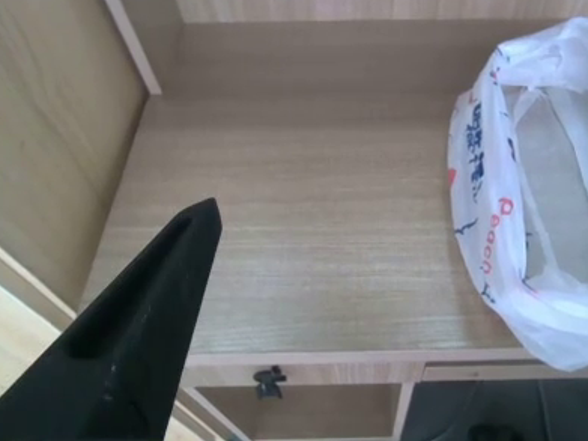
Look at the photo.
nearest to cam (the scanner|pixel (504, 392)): No scanner in this image
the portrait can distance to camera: Portrait can not found
